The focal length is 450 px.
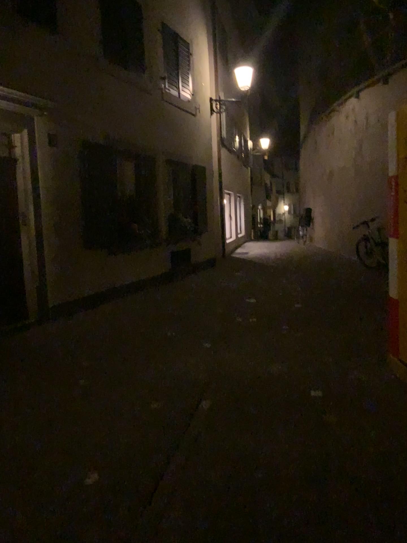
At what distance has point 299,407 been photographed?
133 inches

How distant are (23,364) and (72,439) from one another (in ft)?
5.53

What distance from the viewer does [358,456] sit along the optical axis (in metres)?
2.67

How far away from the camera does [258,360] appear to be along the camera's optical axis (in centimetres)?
443

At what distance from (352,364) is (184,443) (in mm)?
1899

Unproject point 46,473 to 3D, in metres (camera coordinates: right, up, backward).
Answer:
(-0.90, -1.20, -2.60)

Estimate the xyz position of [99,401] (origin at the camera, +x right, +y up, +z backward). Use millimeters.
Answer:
(-813, -1068, -3562)

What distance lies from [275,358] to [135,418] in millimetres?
1672

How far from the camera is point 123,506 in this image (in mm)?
2318

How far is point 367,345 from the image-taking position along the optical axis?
449 centimetres

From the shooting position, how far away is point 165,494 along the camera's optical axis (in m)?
2.42

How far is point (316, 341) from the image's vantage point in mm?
4754

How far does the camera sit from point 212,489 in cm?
244

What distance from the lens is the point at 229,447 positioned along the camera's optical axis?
2.87m

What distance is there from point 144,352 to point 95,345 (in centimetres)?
58

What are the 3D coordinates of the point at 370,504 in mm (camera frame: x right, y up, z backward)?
(824, -1170, -2207)
